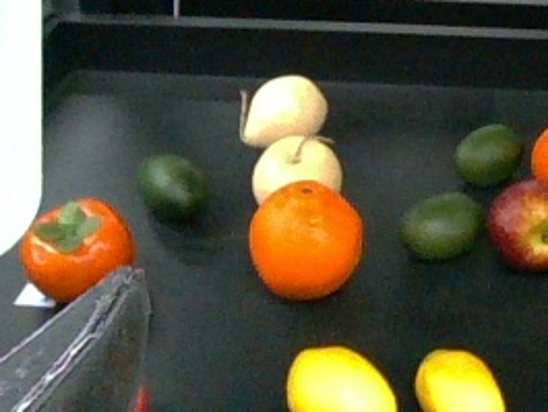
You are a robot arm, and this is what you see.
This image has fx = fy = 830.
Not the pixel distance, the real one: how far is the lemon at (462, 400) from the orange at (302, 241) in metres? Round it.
0.19
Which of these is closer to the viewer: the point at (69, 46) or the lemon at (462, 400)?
lemon at (462, 400)
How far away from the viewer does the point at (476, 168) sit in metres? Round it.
0.83
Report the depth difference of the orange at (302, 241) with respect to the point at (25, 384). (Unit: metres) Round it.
0.61
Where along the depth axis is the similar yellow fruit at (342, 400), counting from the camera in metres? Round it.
0.58
